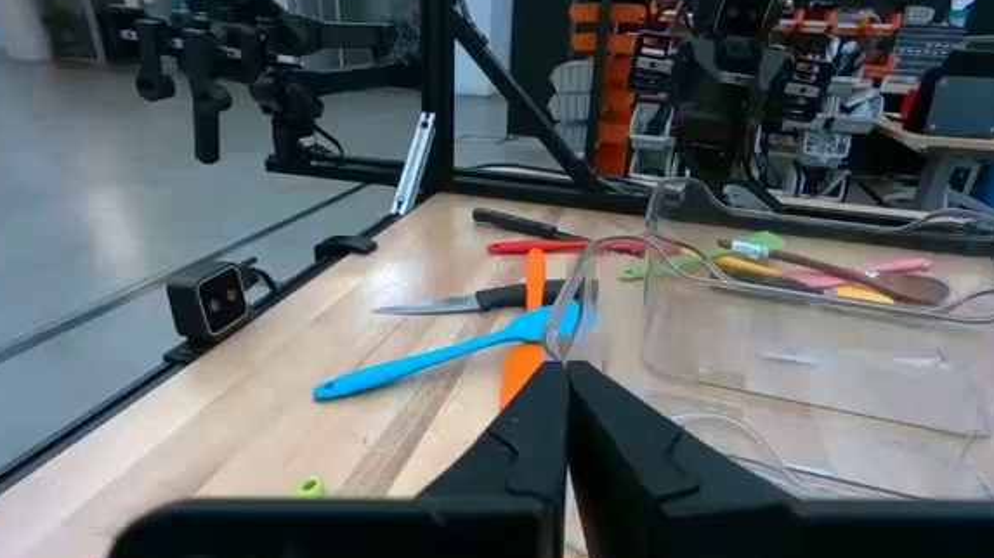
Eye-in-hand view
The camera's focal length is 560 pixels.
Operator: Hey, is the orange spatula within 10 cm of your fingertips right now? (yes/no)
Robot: no
